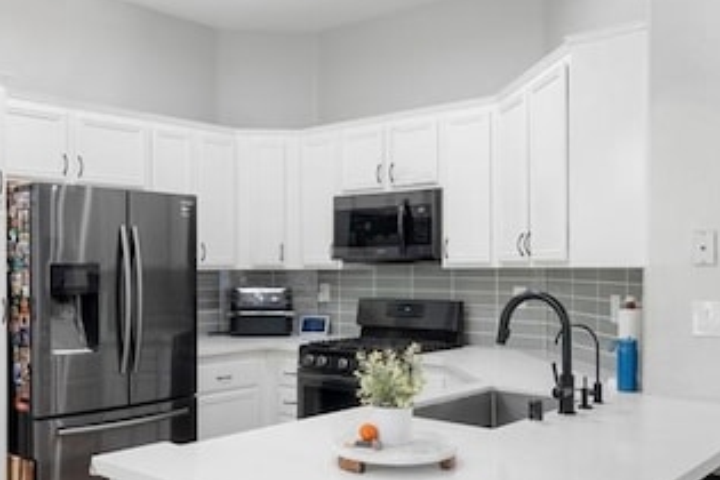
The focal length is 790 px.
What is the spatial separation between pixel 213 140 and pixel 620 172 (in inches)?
105

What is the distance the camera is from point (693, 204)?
272cm

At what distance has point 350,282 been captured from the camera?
5.24 metres

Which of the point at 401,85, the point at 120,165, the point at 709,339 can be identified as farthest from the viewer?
the point at 401,85

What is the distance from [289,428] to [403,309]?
8.63ft

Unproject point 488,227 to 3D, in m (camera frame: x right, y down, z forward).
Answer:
(0.66, -0.06, 4.09)

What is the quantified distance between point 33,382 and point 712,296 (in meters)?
2.78

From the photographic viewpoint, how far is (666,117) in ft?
9.12

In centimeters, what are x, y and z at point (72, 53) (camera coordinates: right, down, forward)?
(-166, -107, 456)

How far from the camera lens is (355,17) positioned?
207 inches

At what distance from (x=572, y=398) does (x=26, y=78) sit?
343 cm

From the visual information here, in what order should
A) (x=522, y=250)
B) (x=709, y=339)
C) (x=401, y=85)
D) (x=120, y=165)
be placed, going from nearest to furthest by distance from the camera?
(x=709, y=339) < (x=522, y=250) < (x=120, y=165) < (x=401, y=85)

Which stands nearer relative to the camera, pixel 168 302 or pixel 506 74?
pixel 168 302

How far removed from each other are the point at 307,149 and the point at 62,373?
2147 millimetres

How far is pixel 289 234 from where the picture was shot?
5.01 meters

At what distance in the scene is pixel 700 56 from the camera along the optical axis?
272 centimetres

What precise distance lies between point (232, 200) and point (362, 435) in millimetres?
3308

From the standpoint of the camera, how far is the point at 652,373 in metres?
2.79

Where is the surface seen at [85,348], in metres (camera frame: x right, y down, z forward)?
(-1.26, 0.50, 3.58)

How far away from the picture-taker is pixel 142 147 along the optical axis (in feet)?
14.4

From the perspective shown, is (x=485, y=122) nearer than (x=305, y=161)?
Yes

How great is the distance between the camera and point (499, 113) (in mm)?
4008

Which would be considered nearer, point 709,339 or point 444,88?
point 709,339
